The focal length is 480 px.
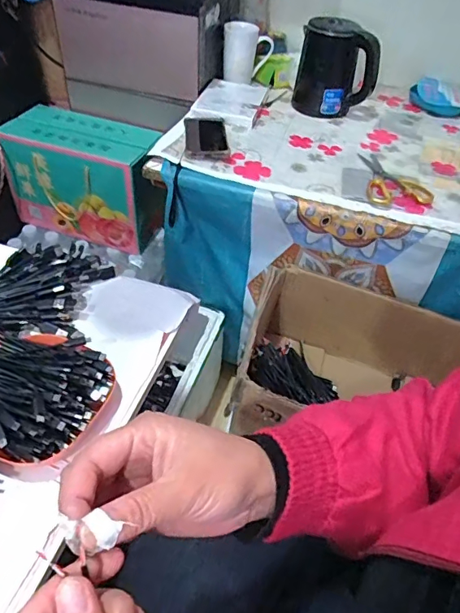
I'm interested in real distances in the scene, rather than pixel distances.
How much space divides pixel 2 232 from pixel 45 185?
15.6 cm

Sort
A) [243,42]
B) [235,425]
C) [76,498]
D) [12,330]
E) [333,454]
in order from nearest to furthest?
[76,498]
[333,454]
[12,330]
[235,425]
[243,42]

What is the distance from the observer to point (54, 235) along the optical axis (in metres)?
1.136

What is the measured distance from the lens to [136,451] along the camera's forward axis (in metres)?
0.280

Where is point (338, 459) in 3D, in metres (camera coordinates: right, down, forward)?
(0.075, 0.105, 0.329)

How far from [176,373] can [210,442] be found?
0.850 m

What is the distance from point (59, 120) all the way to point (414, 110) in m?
0.802

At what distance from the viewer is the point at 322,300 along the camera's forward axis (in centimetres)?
87.2

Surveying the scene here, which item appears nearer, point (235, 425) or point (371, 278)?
point (235, 425)

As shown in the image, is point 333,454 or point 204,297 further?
point 204,297

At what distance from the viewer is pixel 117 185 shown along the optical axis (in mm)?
1003

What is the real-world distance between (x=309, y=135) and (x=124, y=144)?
0.388 meters

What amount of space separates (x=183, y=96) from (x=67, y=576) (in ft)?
3.269

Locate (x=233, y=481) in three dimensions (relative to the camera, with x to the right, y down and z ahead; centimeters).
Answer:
(0.2, 10.2, 28.1)

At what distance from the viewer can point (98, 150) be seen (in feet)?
3.215

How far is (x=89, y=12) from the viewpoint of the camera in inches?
36.70

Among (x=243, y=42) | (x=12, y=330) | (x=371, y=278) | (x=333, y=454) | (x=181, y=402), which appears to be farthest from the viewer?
(x=243, y=42)

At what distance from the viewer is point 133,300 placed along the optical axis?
0.621 m

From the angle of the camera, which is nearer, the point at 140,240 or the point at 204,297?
the point at 204,297

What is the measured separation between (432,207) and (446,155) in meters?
0.236

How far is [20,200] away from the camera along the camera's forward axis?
111.3 cm

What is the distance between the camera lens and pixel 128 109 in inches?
41.24

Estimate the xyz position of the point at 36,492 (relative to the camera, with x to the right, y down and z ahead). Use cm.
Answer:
(-17.5, 16.8, 44.1)
